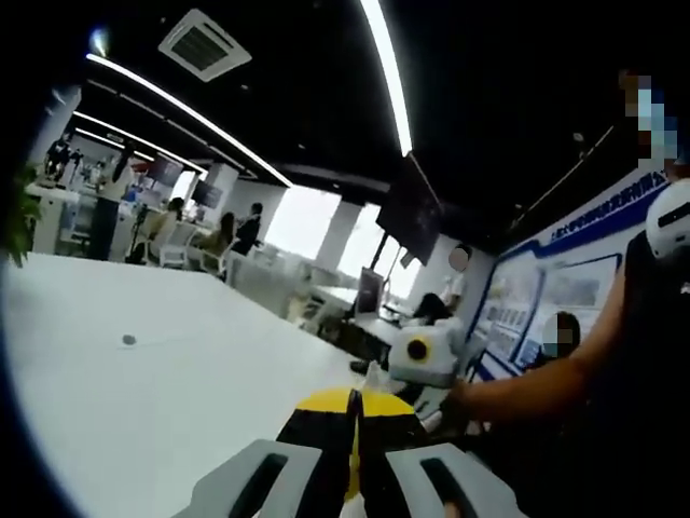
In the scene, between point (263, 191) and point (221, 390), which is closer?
point (221, 390)

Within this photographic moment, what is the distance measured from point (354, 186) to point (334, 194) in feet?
2.77

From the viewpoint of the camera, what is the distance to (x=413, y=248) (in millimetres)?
1109

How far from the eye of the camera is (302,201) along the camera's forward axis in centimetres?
494.9

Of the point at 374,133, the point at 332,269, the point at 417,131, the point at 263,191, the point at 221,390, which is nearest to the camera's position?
the point at 221,390

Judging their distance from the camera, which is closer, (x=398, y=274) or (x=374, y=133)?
(x=374, y=133)

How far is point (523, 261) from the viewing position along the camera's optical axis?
8.097 ft

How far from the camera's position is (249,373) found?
47.0cm

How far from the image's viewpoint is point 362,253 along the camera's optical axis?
459.0cm

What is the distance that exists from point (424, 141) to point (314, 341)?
8.690 feet

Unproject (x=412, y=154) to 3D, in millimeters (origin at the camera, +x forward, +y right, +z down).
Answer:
(831, 232, -515)

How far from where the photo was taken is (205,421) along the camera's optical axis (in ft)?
0.86

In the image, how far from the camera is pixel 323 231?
478.4 cm

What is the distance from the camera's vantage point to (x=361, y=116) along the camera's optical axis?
7.668 feet

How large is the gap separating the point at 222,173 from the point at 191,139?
51.58 inches

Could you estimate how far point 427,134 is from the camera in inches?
86.99

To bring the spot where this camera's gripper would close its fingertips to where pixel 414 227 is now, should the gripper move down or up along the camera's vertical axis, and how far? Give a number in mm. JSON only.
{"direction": "up", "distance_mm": 295}

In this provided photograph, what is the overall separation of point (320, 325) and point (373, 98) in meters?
2.55

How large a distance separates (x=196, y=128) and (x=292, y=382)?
17.112 feet

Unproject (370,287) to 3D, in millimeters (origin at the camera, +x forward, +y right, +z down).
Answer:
(1075, 65, 41)

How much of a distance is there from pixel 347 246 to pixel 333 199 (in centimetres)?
116.0

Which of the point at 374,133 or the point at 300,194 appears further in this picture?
the point at 300,194

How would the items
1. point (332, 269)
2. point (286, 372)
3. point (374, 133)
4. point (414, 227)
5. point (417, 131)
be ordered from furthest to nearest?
point (332, 269)
point (374, 133)
point (417, 131)
point (414, 227)
point (286, 372)

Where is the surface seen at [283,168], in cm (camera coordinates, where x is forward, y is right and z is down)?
(412.0, -150.5, -224.8)

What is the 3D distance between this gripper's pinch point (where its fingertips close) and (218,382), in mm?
419

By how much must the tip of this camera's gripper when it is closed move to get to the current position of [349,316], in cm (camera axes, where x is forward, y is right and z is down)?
(94.1, -2.9, 12.7)

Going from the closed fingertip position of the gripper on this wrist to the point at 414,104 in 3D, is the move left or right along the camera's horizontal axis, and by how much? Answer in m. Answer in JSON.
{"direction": "right", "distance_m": 0.598}
